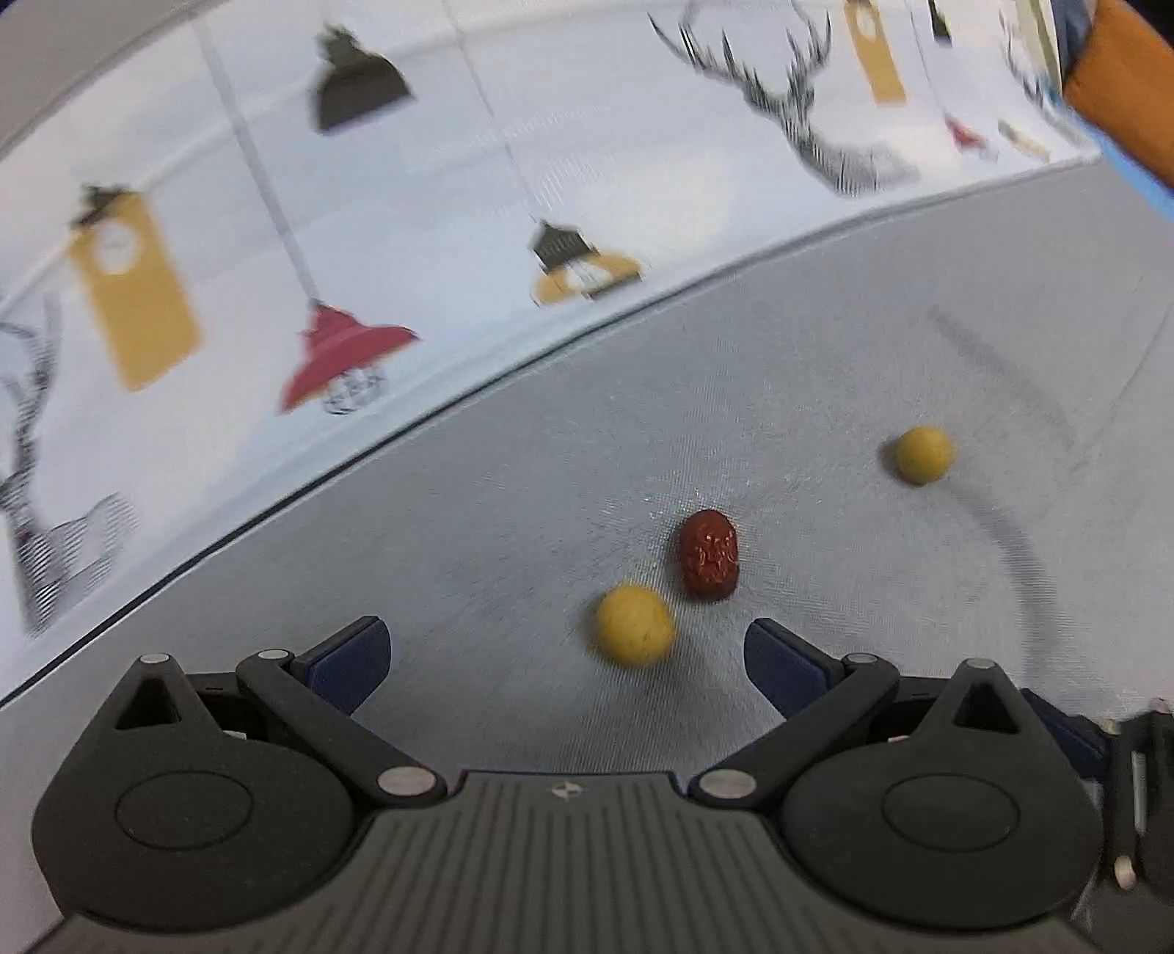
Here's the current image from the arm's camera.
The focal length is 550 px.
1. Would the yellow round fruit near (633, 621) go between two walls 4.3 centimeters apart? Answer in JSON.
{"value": true}
